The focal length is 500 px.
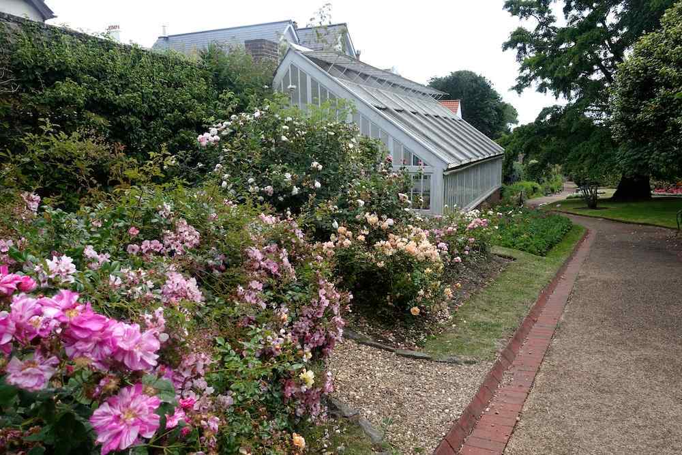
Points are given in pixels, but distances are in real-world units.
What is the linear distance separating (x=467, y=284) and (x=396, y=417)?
4475mm

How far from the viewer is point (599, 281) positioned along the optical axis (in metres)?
9.09

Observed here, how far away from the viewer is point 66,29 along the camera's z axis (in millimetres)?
7871

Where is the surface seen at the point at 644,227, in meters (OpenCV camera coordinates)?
(10.29, 0.00, 16.86)

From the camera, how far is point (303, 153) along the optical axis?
23.4ft

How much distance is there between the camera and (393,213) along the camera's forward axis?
7.16 m

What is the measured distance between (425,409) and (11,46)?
733cm

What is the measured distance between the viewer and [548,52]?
21844 millimetres

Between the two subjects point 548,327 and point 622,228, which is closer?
point 548,327

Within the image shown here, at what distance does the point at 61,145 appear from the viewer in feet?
14.9

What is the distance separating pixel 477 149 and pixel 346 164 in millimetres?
11327

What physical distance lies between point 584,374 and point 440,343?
4.81ft

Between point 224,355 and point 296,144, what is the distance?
194 inches

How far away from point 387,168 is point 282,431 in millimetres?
6264

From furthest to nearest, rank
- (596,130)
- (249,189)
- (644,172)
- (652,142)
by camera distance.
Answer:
(596,130), (644,172), (652,142), (249,189)

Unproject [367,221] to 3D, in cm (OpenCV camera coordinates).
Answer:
(34, -8, 640)

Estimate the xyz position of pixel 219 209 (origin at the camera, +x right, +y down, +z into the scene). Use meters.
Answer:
(-0.90, -0.13, 3.70)

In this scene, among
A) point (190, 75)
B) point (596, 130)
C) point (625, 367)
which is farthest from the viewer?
point (596, 130)

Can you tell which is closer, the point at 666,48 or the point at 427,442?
the point at 427,442

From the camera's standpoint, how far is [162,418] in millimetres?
1468

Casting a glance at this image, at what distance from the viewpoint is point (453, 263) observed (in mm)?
8312

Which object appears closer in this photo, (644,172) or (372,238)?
(372,238)

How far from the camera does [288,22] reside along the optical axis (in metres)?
23.4
